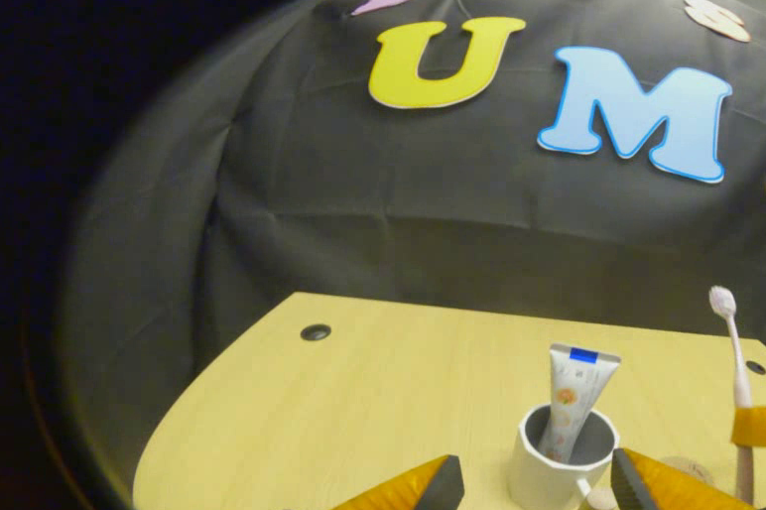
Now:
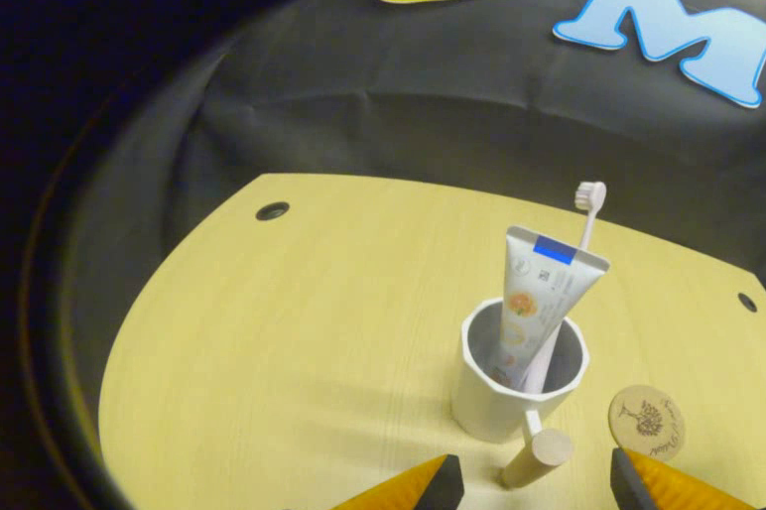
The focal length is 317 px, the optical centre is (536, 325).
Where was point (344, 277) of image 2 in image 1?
[398, 392]
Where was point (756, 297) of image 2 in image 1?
[763, 360]
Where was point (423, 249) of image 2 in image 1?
[462, 367]
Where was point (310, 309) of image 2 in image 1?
[371, 419]
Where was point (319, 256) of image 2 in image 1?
[370, 373]
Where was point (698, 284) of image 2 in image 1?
[707, 362]
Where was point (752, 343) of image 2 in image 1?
out of view
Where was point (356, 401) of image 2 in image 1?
hidden
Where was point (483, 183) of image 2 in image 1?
[502, 302]
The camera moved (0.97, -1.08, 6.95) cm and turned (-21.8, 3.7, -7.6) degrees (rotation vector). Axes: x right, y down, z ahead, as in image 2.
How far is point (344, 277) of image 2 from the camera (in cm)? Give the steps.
In image 1: (398, 392)
Lens distortion: too large to triangulate
Depth ~ 33.4 cm
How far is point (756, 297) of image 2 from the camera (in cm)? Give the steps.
In image 1: (763, 360)
Lens distortion: too large to triangulate
Depth ~ 66.4 cm
